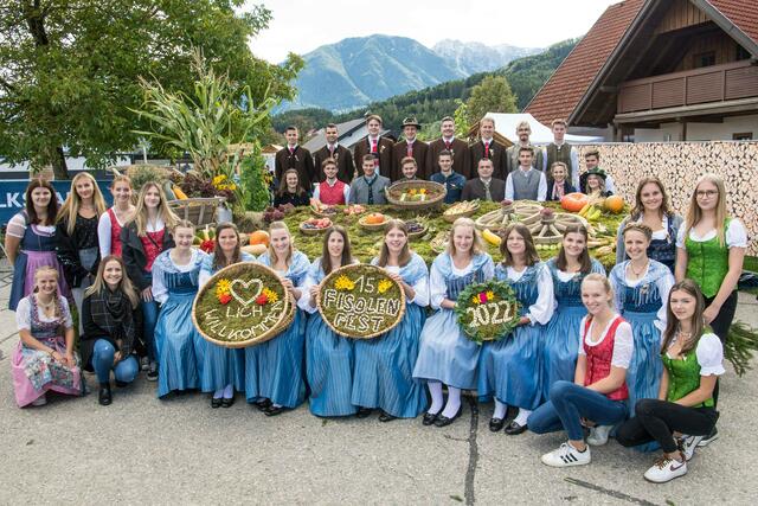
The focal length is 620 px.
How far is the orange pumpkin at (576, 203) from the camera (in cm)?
679.5
